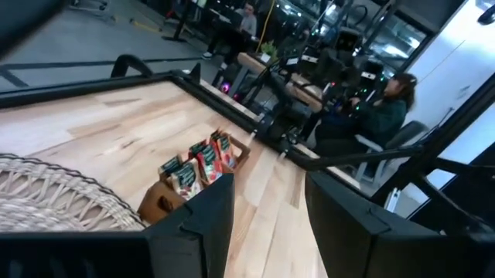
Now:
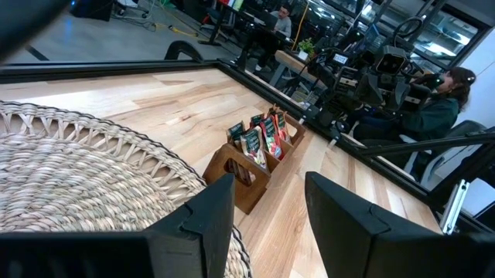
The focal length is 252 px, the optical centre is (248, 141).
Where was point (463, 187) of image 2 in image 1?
[395, 194]
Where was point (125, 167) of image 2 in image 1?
[49, 214]
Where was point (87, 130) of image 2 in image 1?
[7, 173]
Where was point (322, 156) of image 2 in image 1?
[270, 171]
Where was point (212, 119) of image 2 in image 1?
[157, 142]
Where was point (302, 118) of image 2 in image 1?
[254, 132]
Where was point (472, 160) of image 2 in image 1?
[404, 169]
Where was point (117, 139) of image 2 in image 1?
[43, 180]
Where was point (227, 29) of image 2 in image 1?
[193, 24]
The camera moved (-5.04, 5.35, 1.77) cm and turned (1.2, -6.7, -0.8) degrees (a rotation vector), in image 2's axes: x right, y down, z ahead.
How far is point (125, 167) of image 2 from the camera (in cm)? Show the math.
Match in image 1: (49, 214)
Lens distortion: small
Without the rotation = (49, 214) rotated by (-1.2, 6.7, 0.8) degrees = (91, 211)
Shift in y = 211 - 167 = 44 px
Pixels from centre = 211 - 141 = 70 px
Depth = (focal length × move down - pixels from centre × move ahead) / shift = (252 × 5.35 - 70 × 1.77) / 44 = (1348.2 - 123.9) / 44 = 1224.3 / 44 = 27.8 cm
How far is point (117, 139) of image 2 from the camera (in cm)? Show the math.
Match in image 1: (43, 180)
Lens distortion: small
Without the rotation = (43, 180) rotated by (-1.2, 6.7, 0.8) degrees = (87, 180)
Shift in y = 180 - 139 = 41 px
Pixels from centre = 180 - 141 = 39 px
Depth = (focal length × move down - pixels from centre × move ahead) / shift = (252 × 5.35 - 39 × 1.77) / 41 = (1348.2 - 69.03) / 41 = 1279.17 / 41 = 31.2 cm
